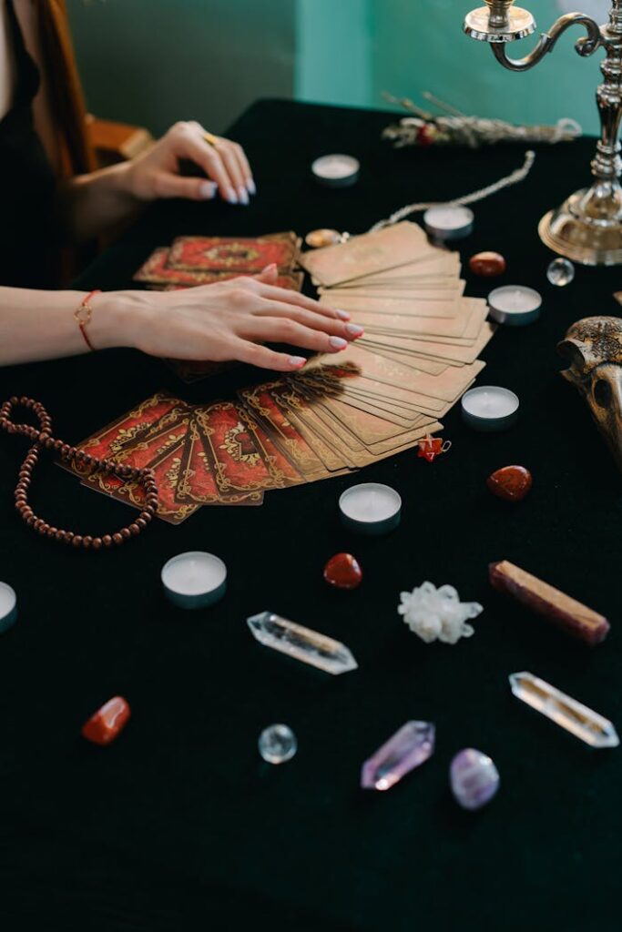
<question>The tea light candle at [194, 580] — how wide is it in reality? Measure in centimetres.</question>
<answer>3.8 centimetres</answer>
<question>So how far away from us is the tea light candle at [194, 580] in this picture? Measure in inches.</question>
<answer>35.1 inches</answer>
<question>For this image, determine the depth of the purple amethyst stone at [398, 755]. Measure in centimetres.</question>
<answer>80.1 centimetres</answer>
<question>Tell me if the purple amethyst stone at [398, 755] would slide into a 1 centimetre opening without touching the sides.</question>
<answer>no</answer>
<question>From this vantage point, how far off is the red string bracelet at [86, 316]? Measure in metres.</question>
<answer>1.051 metres</answer>
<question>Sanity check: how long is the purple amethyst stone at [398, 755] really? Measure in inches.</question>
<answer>2.0 inches</answer>
